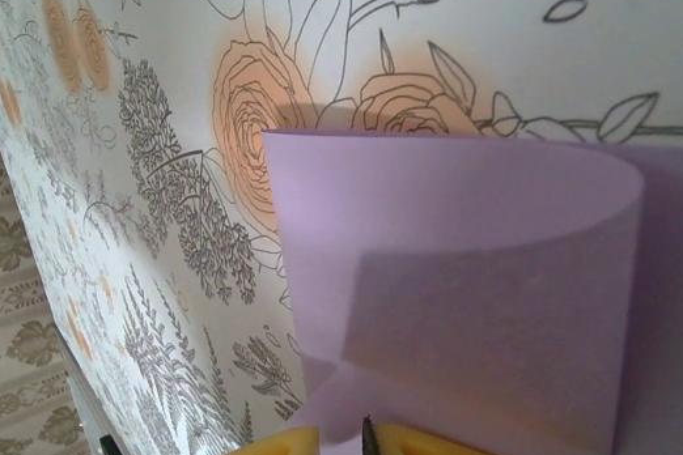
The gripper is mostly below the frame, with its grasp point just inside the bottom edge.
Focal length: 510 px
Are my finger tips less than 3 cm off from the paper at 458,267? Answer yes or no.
no
